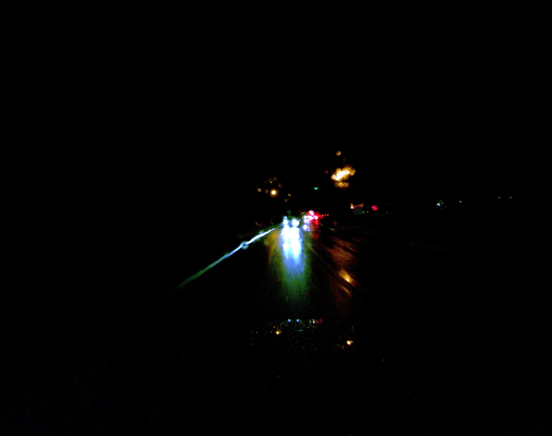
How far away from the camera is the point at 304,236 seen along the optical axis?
75.5 ft

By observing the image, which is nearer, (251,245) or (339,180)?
(251,245)

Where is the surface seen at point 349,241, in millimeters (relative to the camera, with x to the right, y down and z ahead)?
(6094, 1764, 16316)

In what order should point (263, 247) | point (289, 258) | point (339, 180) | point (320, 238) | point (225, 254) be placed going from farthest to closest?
1. point (339, 180)
2. point (320, 238)
3. point (263, 247)
4. point (289, 258)
5. point (225, 254)

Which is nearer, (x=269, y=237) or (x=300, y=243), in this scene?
(x=300, y=243)

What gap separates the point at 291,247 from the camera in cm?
1411

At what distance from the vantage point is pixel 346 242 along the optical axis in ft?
52.7

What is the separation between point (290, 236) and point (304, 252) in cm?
1220

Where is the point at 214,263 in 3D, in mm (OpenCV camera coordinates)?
(-2296, 1590, 7135)

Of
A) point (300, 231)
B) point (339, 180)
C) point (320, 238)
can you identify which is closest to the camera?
point (320, 238)

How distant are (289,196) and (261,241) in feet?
137

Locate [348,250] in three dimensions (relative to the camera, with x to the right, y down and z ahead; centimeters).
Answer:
(445, 187, 1204)

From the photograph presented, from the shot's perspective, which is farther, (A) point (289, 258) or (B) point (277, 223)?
(B) point (277, 223)

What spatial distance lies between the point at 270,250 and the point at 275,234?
33.3ft

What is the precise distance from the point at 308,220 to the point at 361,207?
795 inches

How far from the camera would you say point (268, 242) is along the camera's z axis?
13.9 metres

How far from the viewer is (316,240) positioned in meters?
18.4

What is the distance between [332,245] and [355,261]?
559cm

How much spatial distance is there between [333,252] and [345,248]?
1.48m

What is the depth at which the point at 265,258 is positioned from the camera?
26.6 ft

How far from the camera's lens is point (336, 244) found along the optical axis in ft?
49.6

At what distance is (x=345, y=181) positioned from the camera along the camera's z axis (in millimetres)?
22028

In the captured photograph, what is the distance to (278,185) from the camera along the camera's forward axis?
58334mm
